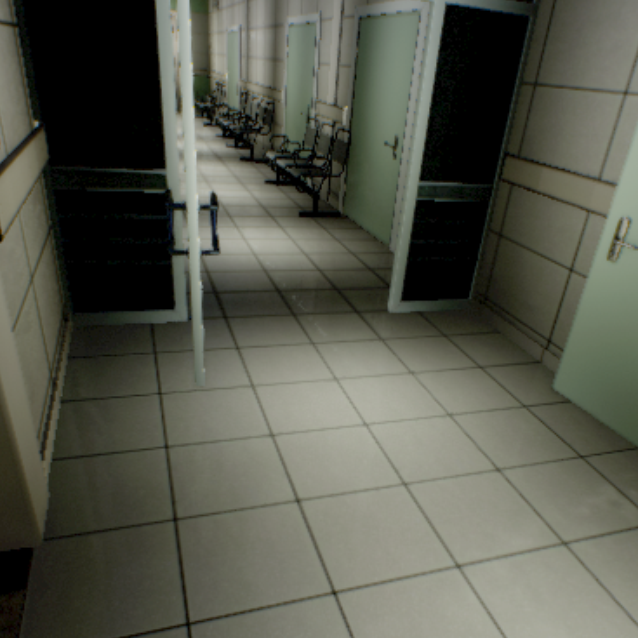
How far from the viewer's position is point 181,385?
3.12 metres

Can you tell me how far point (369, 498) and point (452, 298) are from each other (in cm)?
254

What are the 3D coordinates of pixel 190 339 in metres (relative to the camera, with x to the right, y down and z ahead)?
(-0.82, 0.16, 3.66)

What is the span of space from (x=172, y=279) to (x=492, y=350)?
223cm

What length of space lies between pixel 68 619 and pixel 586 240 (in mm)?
3266

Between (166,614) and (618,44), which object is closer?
(166,614)

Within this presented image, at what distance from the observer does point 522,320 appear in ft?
13.0

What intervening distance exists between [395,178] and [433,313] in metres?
2.00

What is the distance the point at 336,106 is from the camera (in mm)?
7432

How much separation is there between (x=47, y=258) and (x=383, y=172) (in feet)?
12.8

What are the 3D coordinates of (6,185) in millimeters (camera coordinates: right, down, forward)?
(-1071, -439, 2065)

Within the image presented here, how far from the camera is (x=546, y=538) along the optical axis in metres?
2.15

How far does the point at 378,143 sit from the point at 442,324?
279cm

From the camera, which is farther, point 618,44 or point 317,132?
point 317,132

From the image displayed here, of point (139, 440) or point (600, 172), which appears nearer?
point (139, 440)

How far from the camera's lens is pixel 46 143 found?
126 inches

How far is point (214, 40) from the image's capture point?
55.7ft

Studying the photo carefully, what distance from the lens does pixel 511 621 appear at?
176 centimetres

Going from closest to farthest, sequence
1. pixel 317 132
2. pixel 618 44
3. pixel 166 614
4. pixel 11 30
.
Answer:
pixel 166 614
pixel 11 30
pixel 618 44
pixel 317 132

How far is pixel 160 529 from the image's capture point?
2083 mm

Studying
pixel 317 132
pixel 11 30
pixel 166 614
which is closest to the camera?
pixel 166 614

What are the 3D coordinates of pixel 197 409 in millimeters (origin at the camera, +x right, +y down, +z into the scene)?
(-629, 487, 2895)

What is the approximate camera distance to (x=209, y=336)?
373 centimetres
